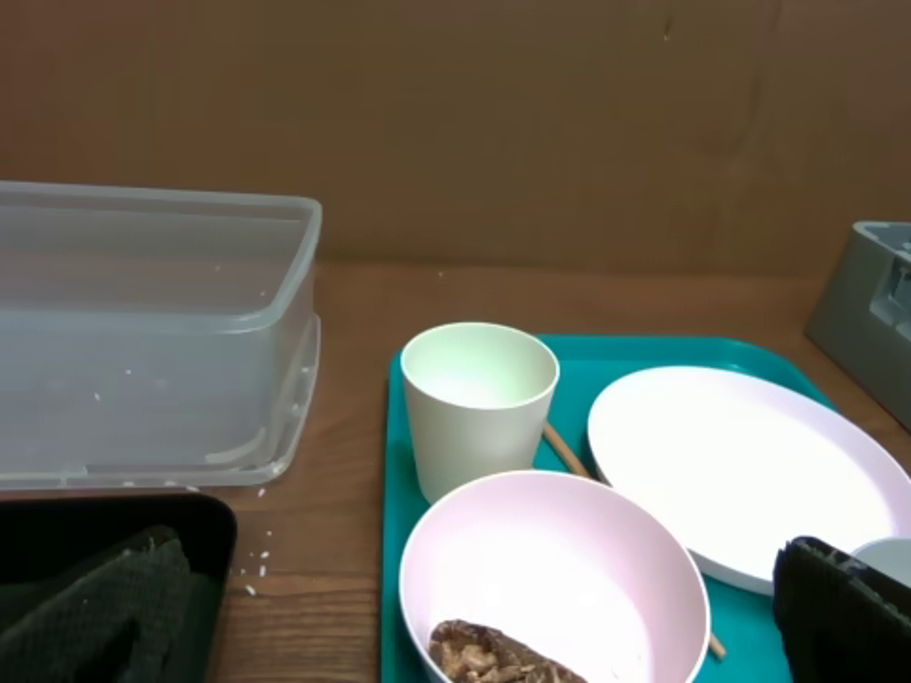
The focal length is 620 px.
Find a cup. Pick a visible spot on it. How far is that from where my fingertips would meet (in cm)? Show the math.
Where the fingertips would meet: pixel (478, 561), depth ≈ 9.5 cm
Cup: pixel (479, 369), depth ≈ 33.4 cm
Forward = object depth − fingertip depth = 33.4 − 9.5 = 23.9 cm
Right of the fingertips ≈ -0.2 cm
Down from the fingertips ≈ -2.0 cm
Total distance = √(forward² + right² + down²) = √(23.9² + (-0.2)² + (-2.0)²) = 24.0 cm
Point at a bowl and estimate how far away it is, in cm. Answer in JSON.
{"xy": [539, 558], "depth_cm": 28.9}
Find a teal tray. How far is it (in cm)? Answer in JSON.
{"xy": [598, 359], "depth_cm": 47.5}
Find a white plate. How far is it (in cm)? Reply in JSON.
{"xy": [754, 471], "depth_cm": 37.3}
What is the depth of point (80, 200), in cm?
40.9
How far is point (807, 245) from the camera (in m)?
0.65
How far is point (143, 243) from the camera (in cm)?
42.9
